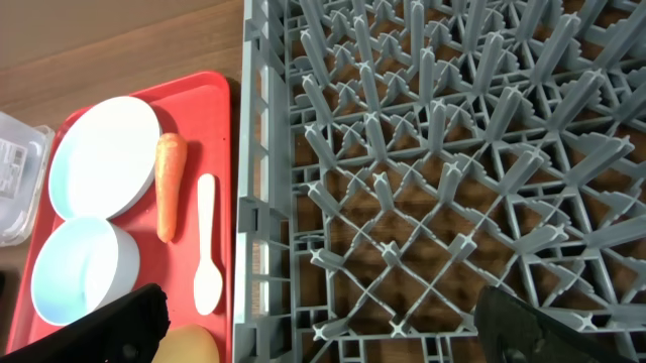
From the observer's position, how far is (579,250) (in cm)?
26.3

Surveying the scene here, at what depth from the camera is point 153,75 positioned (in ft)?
1.62

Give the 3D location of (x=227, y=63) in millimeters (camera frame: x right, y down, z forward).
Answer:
(-129, -165, 457)

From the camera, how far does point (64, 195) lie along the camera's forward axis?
44.6 centimetres

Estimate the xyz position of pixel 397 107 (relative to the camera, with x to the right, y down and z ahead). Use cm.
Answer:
(8.2, -7.7, 34.4)

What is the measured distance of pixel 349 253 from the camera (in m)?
0.31

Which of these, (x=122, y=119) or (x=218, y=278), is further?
(x=122, y=119)

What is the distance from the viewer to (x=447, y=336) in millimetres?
266

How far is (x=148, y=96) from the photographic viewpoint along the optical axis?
1.519ft

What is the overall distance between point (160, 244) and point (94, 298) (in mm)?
101

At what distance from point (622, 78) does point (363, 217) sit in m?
0.26

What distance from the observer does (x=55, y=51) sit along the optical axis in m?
0.59

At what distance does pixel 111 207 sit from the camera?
42.2 centimetres

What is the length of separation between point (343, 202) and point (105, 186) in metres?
0.33

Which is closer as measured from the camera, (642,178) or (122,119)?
(642,178)

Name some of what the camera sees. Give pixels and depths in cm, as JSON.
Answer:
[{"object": "grey rack", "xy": [424, 151], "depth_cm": 32.6}]

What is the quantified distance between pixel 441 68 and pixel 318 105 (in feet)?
0.43

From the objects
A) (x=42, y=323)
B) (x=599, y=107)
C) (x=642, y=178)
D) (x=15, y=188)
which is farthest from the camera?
(x=15, y=188)
